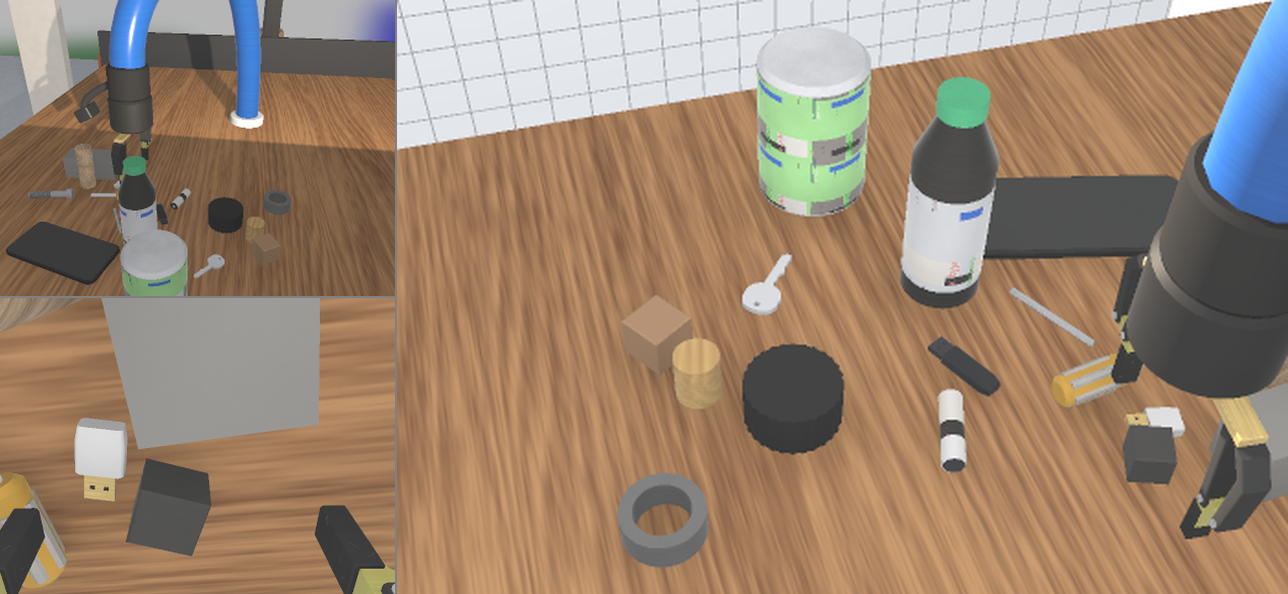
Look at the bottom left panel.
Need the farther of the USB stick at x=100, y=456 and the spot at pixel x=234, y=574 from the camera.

The spot at pixel x=234, y=574.

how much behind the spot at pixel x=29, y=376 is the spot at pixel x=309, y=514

Approx. 1.2 inches.

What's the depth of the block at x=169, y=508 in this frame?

Approx. 4.9 inches.

